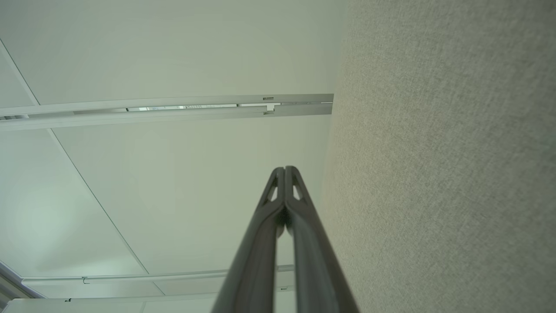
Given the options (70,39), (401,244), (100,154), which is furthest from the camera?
(100,154)

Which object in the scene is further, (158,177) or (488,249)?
(158,177)

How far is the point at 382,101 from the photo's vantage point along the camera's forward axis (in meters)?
0.22

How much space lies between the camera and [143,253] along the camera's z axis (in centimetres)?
112.4

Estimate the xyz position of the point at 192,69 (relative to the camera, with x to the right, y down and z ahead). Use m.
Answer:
(-0.262, -0.267, 0.655)

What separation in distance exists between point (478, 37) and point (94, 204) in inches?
49.70

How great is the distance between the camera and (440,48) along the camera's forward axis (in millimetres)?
146

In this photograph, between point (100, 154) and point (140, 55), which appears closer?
point (140, 55)

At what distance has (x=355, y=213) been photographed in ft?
0.96

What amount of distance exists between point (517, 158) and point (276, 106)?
661mm

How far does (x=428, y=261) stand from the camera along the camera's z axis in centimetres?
16.6

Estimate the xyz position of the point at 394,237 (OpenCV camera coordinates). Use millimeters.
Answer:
(114, 79, 209)

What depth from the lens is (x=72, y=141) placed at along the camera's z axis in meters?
0.76

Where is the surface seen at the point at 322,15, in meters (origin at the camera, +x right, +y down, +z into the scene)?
(0.124, -0.392, 0.590)

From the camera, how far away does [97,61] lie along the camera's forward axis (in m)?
0.62

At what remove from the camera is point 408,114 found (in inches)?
7.14

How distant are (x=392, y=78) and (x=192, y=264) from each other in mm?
1347

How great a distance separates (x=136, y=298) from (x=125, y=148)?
1145 mm

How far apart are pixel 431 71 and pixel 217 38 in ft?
1.99

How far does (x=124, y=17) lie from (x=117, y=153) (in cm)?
47.4

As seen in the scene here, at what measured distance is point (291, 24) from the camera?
60.0cm

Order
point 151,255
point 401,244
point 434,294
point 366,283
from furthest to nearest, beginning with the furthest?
point 151,255 → point 366,283 → point 401,244 → point 434,294

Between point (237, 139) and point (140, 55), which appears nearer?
point (140, 55)
